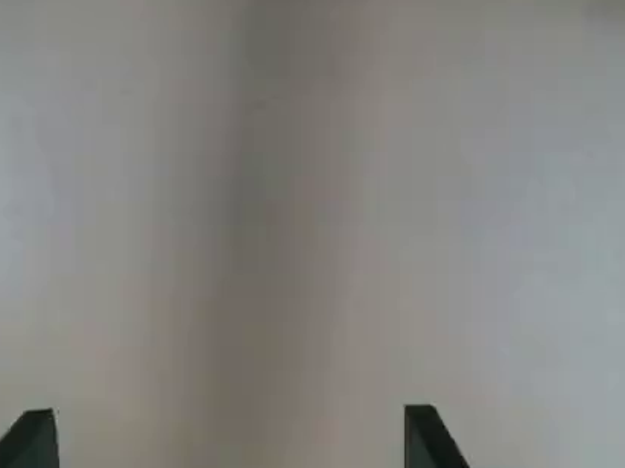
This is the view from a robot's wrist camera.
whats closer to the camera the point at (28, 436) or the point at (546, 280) The point at (28, 436) is closer.
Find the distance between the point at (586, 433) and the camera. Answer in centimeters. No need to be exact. About 66 cm.
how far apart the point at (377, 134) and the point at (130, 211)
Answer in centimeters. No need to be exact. About 27 cm apart.
